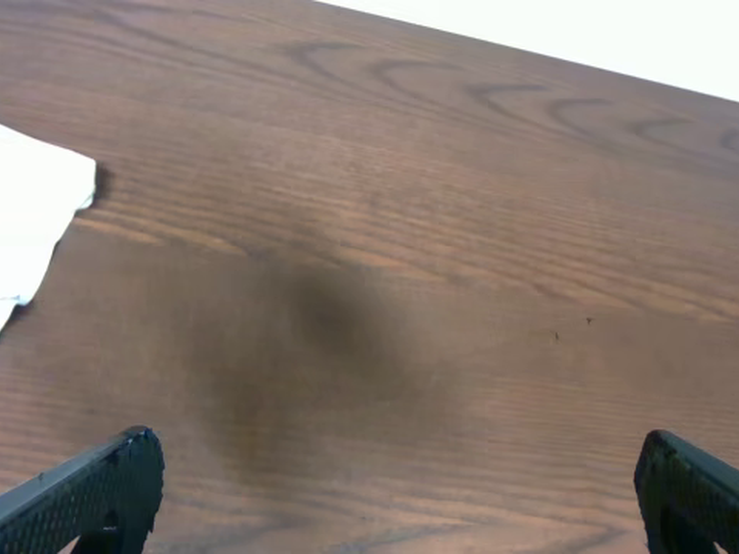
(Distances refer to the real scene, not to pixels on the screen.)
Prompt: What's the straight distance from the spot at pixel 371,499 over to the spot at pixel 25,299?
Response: Looks like 26.2 cm.

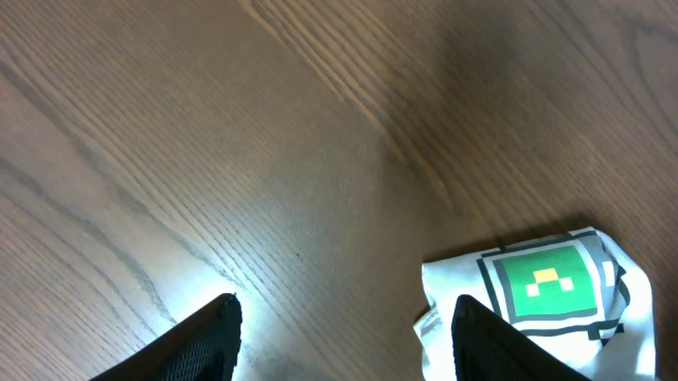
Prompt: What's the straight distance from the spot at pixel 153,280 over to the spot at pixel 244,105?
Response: Looks like 17.7 cm.

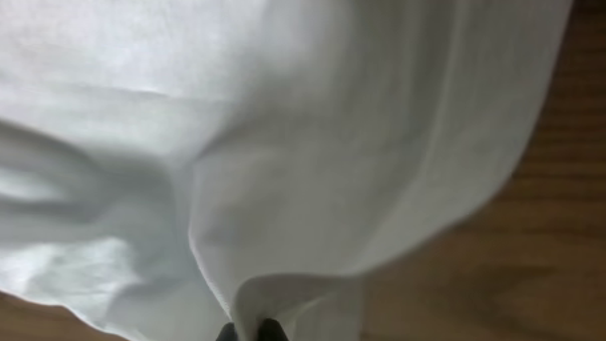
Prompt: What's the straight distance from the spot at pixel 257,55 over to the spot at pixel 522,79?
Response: Looks like 7.5 cm.

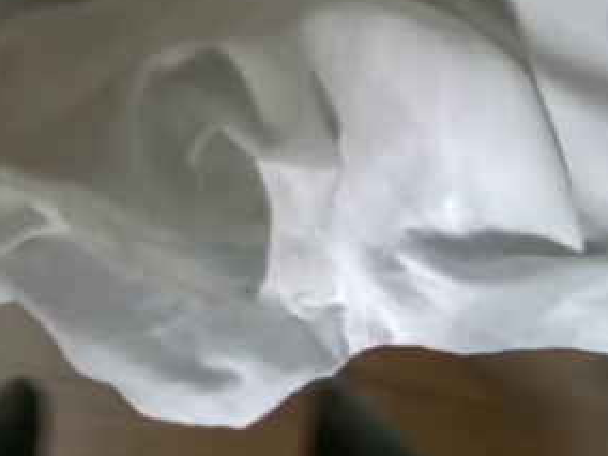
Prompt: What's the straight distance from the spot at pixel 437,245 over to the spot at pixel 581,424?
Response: Looks like 23.8 cm.

